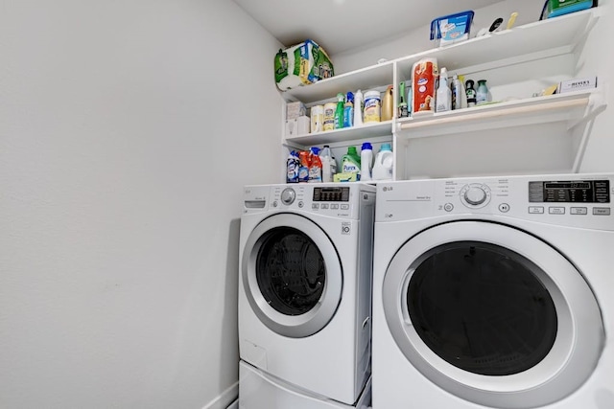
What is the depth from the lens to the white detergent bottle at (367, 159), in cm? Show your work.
Edge pixels: (367, 141), (367, 180)
Physical size across the line of sight ≈ 24.6 cm
Size in the image = 180 - 141 = 39 px
Focal length ≈ 260 px
Depth = focal length * physical size / size in the image = 260 * 24.6 / 39 = 164.0 cm
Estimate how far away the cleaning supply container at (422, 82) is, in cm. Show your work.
Edge pixels: (424, 58), (424, 112)
Physical size across the line of sight ≈ 28.5 cm
Size in the image = 112 - 58 = 54 px
Depth = focal length * physical size / size in the image = 260 * 28.5 / 54 = 137.2 cm
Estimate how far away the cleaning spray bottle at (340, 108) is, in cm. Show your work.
Edge pixels: (340, 93), (338, 128)
Physical size across the line of sight ≈ 23.6 cm
Size in the image = sqrt((340 - 338)^2 + (128 - 93)^2) = 35 px
Depth = focal length * physical size / size in the image = 260 * 23.6 / 35 = 175.3 cm
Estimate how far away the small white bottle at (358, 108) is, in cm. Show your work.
Edge pixels: (358, 89), (358, 126)
Physical size across the line of sight ≈ 23.3 cm
Size in the image = 126 - 89 = 37 px
Depth = focal length * physical size / size in the image = 260 * 23.3 / 37 = 163.7 cm
